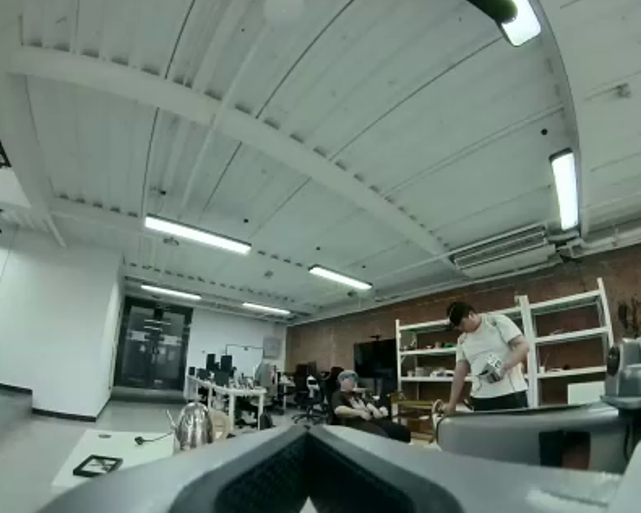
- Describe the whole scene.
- This is a wide, low view of a large room with a white ribbed ceiling, long lights and a brick wall. One person stands near white shelves while another sits nearby, and there are desks and office chairs further back. A shiny metal kettle and a dark-framed flat object are on a white surface at the lower left.
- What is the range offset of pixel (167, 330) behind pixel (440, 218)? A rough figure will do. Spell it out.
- One hundred seventy-two centimetres.
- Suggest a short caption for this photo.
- Two people in a workshop-style office
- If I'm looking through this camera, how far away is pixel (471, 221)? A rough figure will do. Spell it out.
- Two hundred eighty-nine centimetres.
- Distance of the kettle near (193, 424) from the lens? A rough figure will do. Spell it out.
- Sixty-six centimetres.
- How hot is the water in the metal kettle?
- Can't tell from the photo.
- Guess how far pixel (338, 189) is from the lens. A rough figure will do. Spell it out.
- Two hundred twenty-three centimetres.
